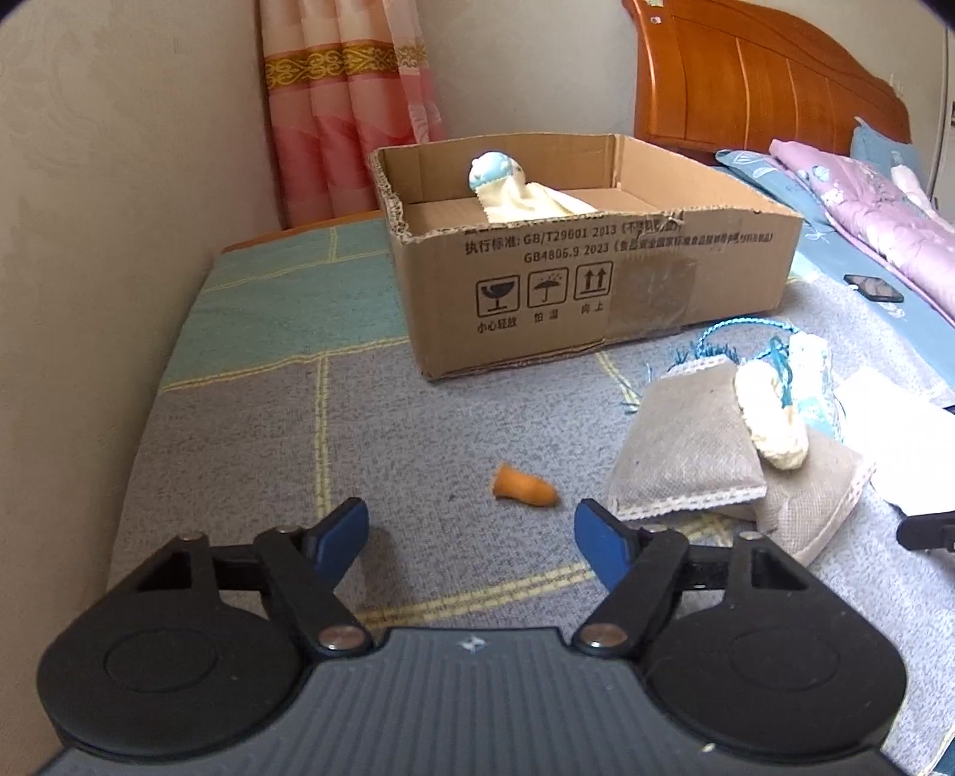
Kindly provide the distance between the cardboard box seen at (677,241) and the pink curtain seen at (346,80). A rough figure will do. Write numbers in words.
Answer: six hundred seventy-six millimetres
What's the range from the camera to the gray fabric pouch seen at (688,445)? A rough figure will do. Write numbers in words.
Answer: one hundred forty-one millimetres
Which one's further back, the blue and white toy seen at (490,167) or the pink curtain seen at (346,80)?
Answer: the pink curtain
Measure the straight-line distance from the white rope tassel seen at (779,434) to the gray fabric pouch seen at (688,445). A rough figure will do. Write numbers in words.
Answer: thirty-three millimetres
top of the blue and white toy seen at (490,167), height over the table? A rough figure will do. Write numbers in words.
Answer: fifty-four millimetres
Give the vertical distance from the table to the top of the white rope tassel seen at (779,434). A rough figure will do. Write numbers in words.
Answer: fifty-five millimetres
